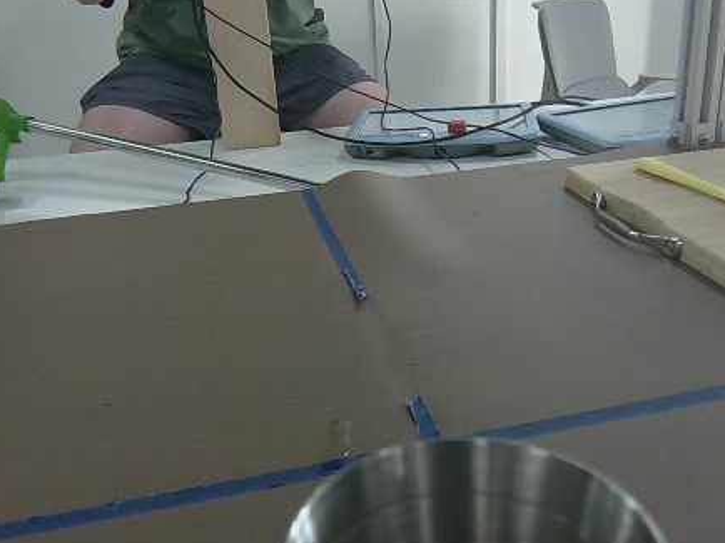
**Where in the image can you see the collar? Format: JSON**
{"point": null}

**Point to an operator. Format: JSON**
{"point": [154, 2]}

